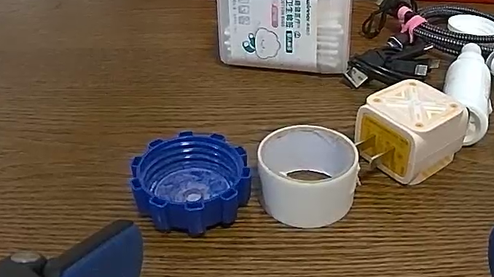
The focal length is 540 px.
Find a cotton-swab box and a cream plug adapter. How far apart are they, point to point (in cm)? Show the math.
Cotton-swab box: pixel (283, 18), depth ≈ 33.2 cm
Cream plug adapter: pixel (412, 129), depth ≈ 24.8 cm
Difference across the image ≈ 9.0 cm
Depth difference = 33.2 - 24.8 = 8.4 cm
Straight-line distance = √(difference across the image² + depth difference²) = √(9.0² + 8.4²) = 12.3 cm
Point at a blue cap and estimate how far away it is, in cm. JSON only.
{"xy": [189, 182], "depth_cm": 24.4}
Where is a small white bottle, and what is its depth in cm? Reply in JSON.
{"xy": [470, 91], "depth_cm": 29.2}
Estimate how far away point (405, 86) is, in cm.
28.2
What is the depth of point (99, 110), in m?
0.307
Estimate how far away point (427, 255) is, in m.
0.222
